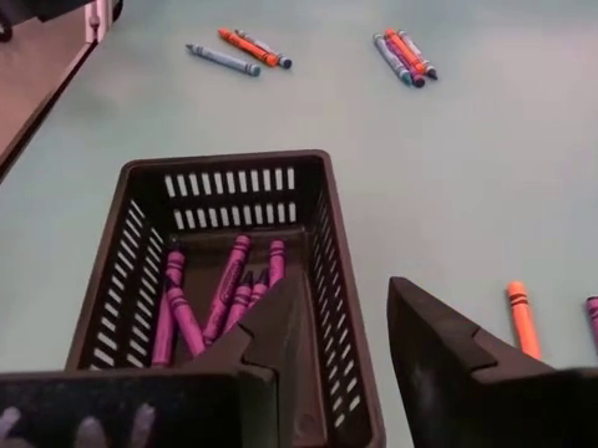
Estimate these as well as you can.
Q: If you stood behind the lens, would the orange crayon @ (517, 291) be on your right compared to the grey-blue crayon @ (216, 56)?
1. yes 2. no
A: 1
Q: Suppose the picture is spun 180°: on which side of the grey-blue crayon @ (216, 56) does the orange crayon @ (517, 291) land, left or right?
1. right 2. left
A: 2
